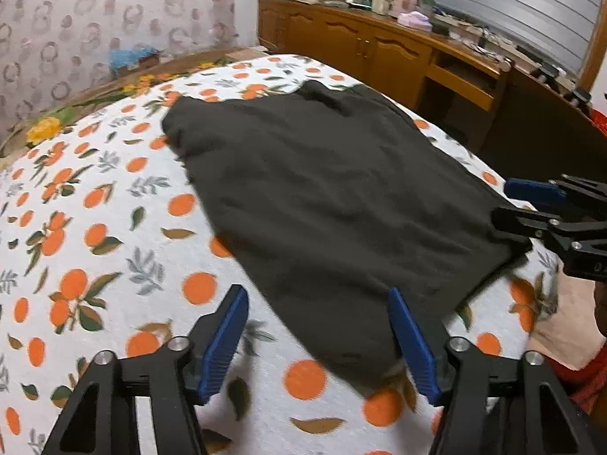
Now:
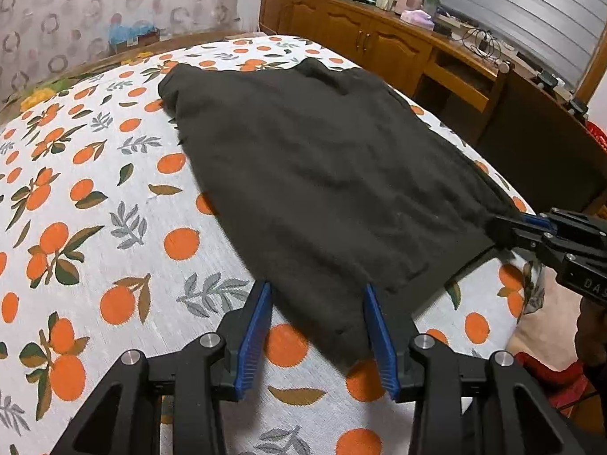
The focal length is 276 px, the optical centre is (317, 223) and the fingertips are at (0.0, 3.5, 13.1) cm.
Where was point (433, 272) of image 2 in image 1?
[447, 293]
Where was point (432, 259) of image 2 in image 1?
[447, 280]
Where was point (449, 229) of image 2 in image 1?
[462, 250]
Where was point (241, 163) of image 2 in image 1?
[251, 202]
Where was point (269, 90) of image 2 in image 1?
[273, 120]
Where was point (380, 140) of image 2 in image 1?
[386, 164]
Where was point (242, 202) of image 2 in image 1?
[256, 245]
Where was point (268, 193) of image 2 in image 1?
[281, 235]
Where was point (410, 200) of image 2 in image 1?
[421, 225]
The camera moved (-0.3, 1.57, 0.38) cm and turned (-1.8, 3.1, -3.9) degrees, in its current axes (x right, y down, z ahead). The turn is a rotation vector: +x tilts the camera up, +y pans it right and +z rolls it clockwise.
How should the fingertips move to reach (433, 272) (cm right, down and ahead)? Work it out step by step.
In image 1: (447, 293)
Lens distortion: too large to triangulate
Depth ≈ 14.1 cm
Right of the camera ≈ 6.4 cm
Down from the camera ≈ 2.7 cm
Offset = (right, down, depth) − fingertips = (6.4, 2.7, 14.1) − (0.0, 3.5, 13.1) = (6.4, -0.8, 1.0) cm
Is that point where the fingertips would close? no
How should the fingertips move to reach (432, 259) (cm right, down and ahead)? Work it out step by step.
In image 1: (447, 280)
Lens distortion: too large to triangulate
Depth ≈ 14.6 cm
Right of the camera ≈ 6.5 cm
Down from the camera ≈ 2.0 cm
Offset = (right, down, depth) − fingertips = (6.5, 2.0, 14.6) − (0.0, 3.5, 13.1) = (6.5, -1.5, 1.5) cm
Is that point where the fingertips would close? no
